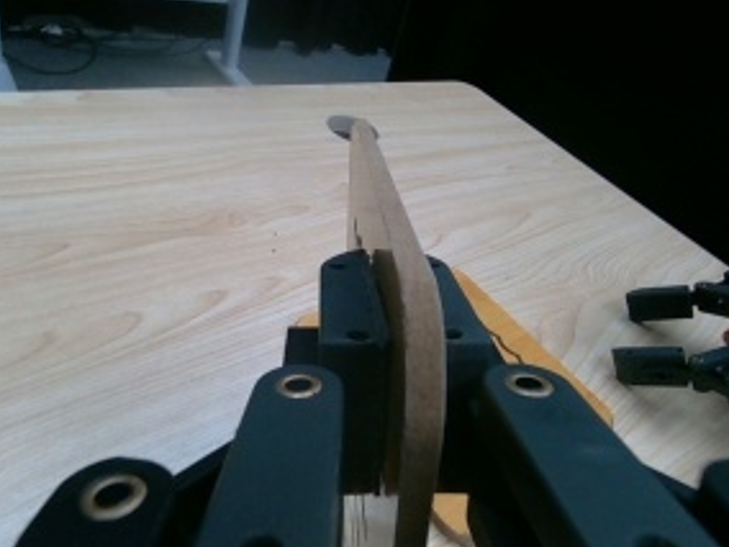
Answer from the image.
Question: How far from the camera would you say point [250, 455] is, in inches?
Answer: 2.4 in.

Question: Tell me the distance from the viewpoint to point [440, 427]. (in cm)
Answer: 7.2 cm.

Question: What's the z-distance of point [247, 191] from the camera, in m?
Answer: 0.386 m.

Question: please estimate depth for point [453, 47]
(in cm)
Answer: 126.1 cm.

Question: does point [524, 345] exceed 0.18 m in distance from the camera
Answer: Yes.

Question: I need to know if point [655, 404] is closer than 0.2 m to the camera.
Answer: No.

